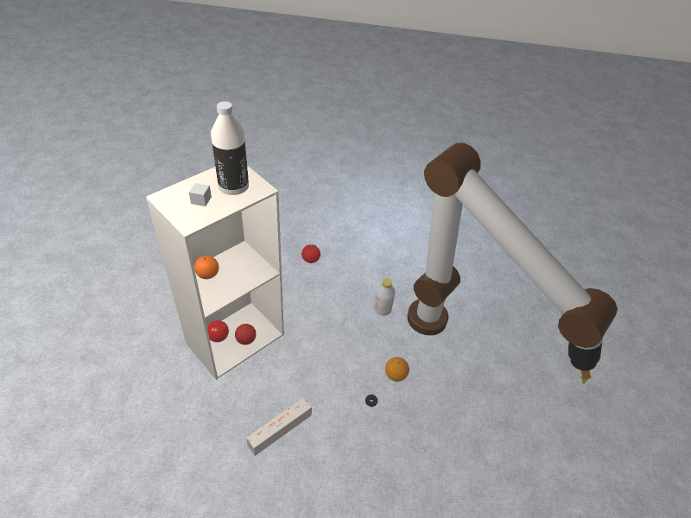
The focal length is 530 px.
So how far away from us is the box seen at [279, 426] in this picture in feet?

4.4

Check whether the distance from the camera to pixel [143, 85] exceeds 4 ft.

yes

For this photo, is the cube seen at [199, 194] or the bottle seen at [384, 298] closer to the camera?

cube

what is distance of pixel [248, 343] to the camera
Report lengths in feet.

5.0

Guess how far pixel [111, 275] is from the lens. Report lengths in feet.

5.6

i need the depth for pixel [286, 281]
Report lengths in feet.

5.7

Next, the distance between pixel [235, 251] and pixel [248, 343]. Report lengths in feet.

0.9

